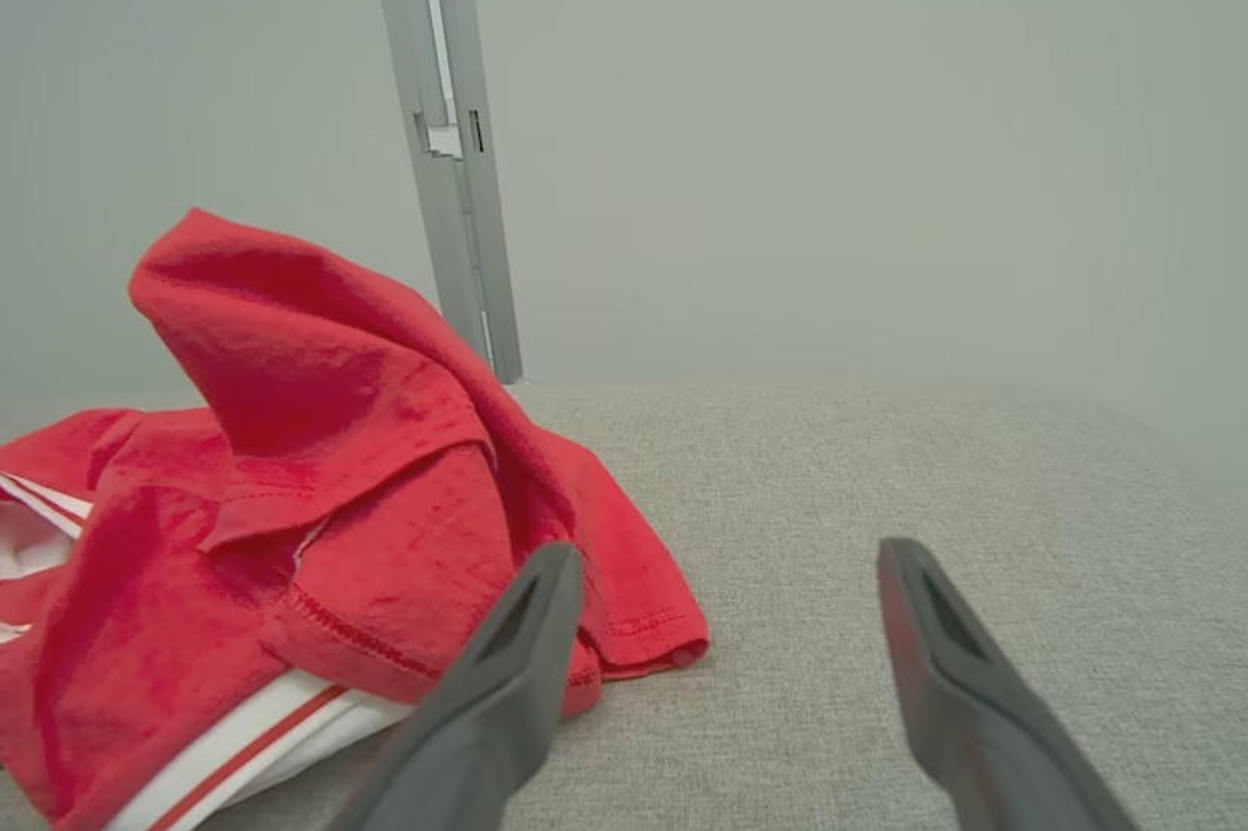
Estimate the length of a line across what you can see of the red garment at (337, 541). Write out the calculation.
Physical size ≈ 15.9 cm
Opposite edges: (58, 830), (494, 380)
Size in the image = √((494 - 58)² + (830 - 380)²) = 627 px
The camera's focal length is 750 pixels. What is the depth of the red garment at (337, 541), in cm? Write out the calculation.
Distance = focal length × physical size / size in the image = 750 × 15.9 / 627 = 19.0 cm
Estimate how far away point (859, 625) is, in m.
0.273
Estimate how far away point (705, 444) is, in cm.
38.7
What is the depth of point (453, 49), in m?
0.579
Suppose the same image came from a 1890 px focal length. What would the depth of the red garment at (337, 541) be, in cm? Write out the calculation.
Distance = focal length × physical size / size in the image = 1890 × 15.9 / 627 = 47.9 cm
